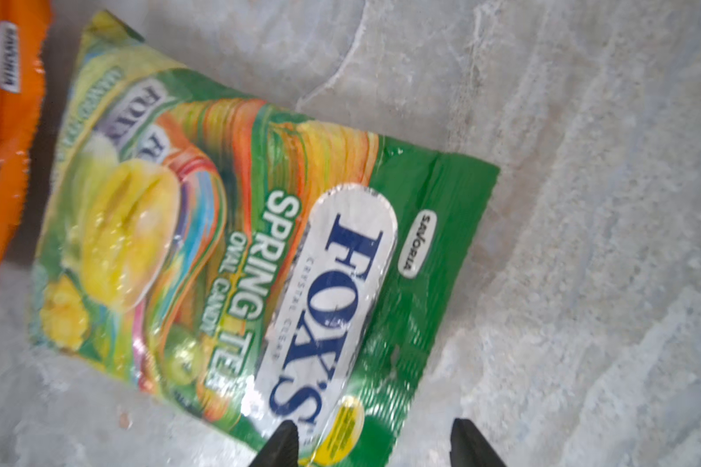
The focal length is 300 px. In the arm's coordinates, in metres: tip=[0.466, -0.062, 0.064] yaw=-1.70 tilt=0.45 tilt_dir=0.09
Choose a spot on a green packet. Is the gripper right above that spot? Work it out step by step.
Green packet: at (249, 257)
Going straight down, the gripper lands at: (375, 405)
Offset right in the picture ≈ -0.045 m
Offset up in the picture ≈ 0.054 m
Picture right, in the arm's axes = (cos(yaw), sin(yaw)) = (cos(-1.70), sin(-1.70)) = (-0.129, -0.992)
Picture up, in the arm's axes = (-sin(yaw), cos(yaw)) = (0.992, -0.129)
Move = offset right · picture right + offset up · picture up = -0.045 · (-0.129, -0.992) + 0.054 · (0.992, -0.129) = (0.059, 0.038) m
New position = tip + move = (0.466, -0.062) + (0.059, 0.038) = (0.525, -0.024) m
Length of the move = √(0.059² + 0.038²) = 0.070 m
Lined up (within 0.02 m)? 0.070 ≥ 0.02, so no
